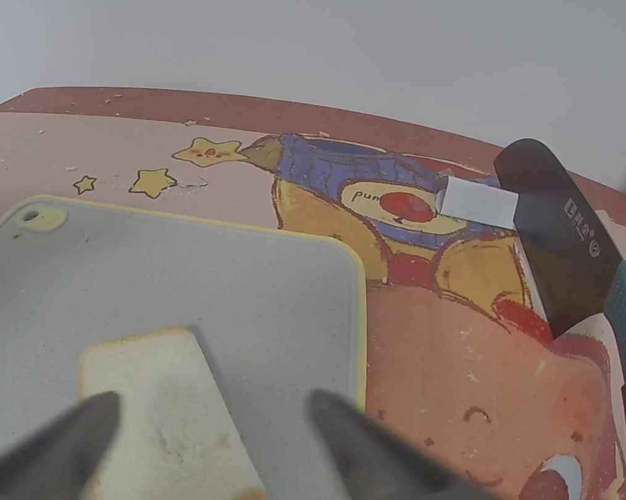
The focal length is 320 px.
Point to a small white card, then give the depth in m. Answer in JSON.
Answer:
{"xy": [475, 200], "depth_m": 0.238}

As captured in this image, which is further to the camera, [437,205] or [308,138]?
[308,138]

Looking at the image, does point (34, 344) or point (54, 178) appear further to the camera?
point (54, 178)

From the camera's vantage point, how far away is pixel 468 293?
0.629ft

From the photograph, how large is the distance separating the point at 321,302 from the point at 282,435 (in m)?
0.07

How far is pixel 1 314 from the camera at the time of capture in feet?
0.39

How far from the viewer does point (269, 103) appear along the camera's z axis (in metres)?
0.38

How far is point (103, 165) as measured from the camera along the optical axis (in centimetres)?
23.7

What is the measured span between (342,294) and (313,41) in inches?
12.32

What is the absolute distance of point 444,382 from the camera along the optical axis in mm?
148

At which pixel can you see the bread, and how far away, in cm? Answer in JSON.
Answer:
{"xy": [168, 433], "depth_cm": 10.3}

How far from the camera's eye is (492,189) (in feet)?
0.77

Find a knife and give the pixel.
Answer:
(569,244)

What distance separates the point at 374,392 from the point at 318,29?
0.37 metres

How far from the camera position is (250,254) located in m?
0.18

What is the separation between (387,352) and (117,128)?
34.3 centimetres

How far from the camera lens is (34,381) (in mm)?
102

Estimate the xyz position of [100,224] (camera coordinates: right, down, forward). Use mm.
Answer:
(-140, -16, 181)

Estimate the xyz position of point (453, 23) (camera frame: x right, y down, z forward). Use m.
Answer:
(0.166, -0.235, 0.299)
